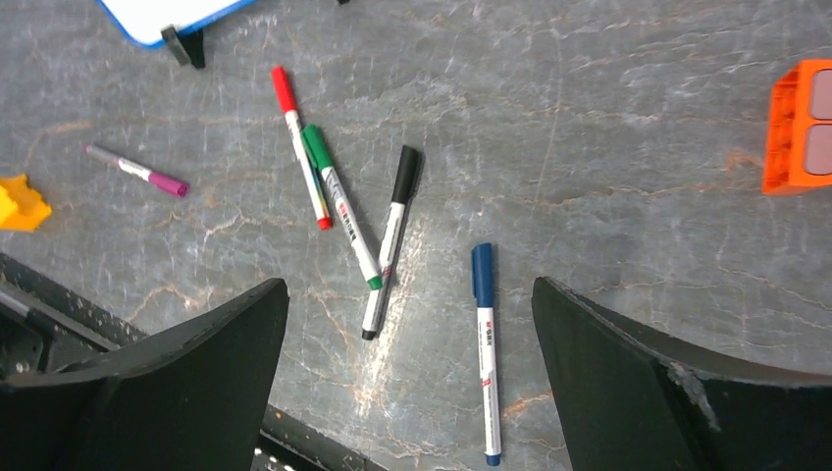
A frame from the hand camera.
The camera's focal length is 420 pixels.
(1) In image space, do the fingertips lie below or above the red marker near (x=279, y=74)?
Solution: below
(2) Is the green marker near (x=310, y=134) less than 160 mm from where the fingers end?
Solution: nope
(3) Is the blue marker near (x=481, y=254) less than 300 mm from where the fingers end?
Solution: yep
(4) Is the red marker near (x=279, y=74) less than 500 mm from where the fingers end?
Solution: yep
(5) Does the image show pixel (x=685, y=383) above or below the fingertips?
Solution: below
